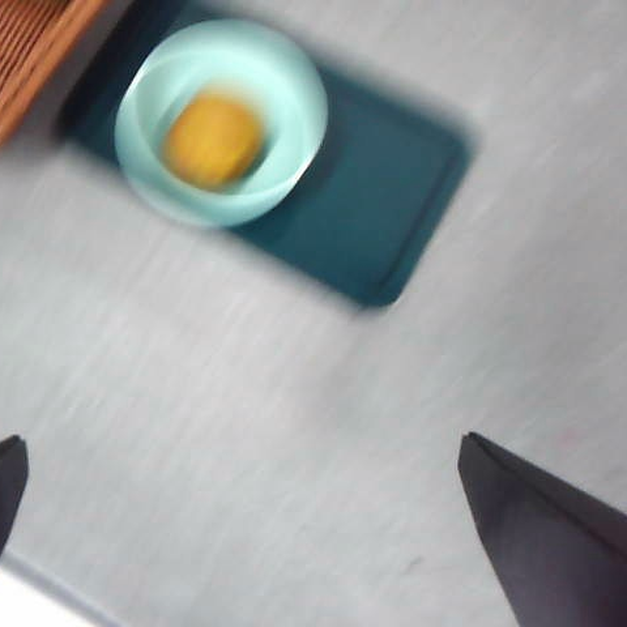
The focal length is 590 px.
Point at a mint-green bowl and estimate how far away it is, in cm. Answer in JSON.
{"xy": [242, 58], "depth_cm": 38.5}
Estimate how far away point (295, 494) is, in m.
0.381
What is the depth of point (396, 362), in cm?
40.0
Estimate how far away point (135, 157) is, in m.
0.374
